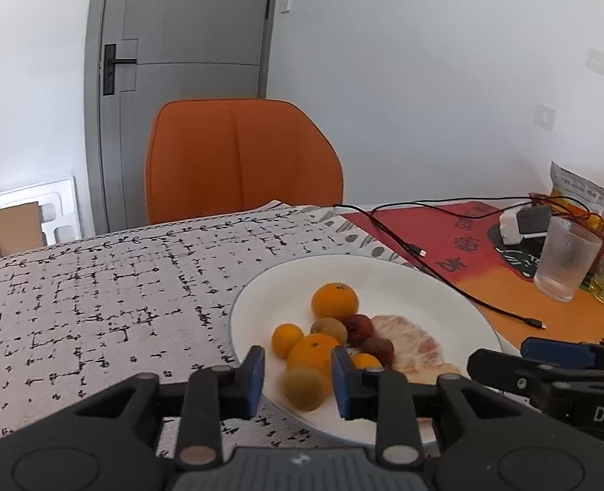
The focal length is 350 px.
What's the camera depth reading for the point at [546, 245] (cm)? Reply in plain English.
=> I'd estimate 39.7 cm.
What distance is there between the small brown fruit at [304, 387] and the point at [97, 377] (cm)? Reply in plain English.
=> I get 14.8 cm.
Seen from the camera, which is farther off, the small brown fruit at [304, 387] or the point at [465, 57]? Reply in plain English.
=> Looks like the point at [465, 57].
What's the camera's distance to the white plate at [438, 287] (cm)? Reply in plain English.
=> The camera is 29.9 cm from the white plate at [438, 287].
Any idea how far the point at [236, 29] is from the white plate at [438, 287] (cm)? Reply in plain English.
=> Somewhere around 161.4 cm.
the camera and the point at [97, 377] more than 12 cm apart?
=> yep
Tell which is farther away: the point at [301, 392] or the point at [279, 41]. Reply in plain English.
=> The point at [279, 41].
